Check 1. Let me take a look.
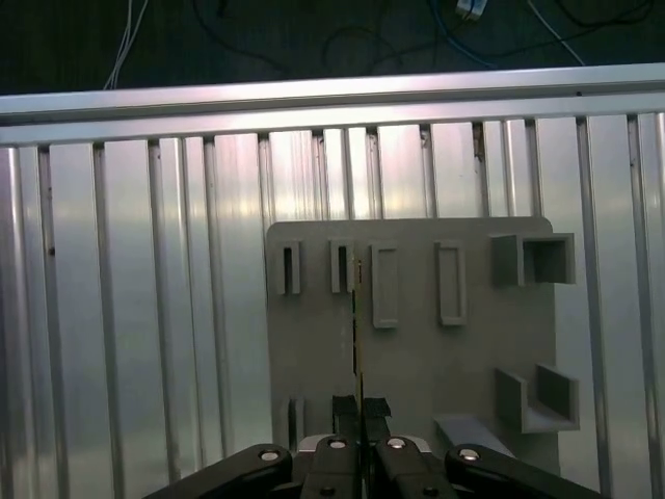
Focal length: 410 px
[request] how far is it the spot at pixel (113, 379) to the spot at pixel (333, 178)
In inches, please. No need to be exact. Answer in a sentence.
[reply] I get 9 inches.
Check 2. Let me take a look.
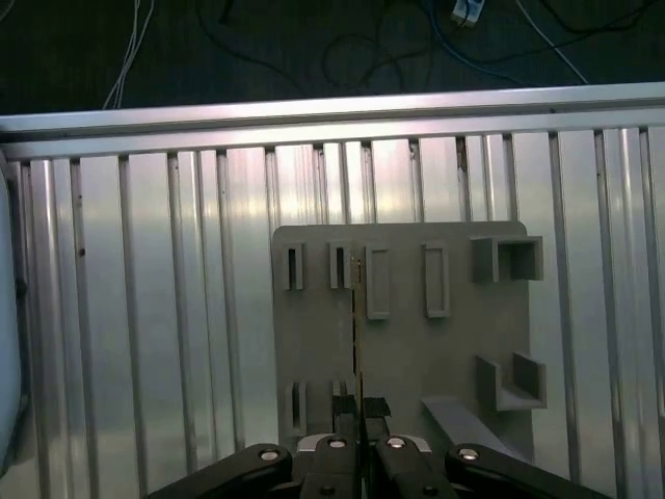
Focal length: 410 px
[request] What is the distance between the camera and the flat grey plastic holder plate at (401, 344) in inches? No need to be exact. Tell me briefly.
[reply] 13 inches or so.
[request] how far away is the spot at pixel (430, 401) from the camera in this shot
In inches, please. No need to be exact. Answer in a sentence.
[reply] Its depth is about 13 inches.
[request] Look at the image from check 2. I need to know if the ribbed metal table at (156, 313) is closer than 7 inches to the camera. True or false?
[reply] false
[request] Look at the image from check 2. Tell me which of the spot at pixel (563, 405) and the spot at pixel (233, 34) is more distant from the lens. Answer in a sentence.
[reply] It's the spot at pixel (233, 34).
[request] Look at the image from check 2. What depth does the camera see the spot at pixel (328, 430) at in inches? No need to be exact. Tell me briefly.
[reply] Approximately 13 inches.
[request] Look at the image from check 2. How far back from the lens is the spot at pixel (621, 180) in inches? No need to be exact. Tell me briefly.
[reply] About 14 inches from the camera.
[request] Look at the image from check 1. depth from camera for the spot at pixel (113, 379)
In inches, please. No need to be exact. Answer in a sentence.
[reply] It's 12 inches away.
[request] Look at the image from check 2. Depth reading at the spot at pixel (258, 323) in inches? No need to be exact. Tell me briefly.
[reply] 13 inches, roughly.
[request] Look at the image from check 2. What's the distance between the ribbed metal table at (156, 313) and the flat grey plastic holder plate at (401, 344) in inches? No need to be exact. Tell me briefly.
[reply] ~8 inches
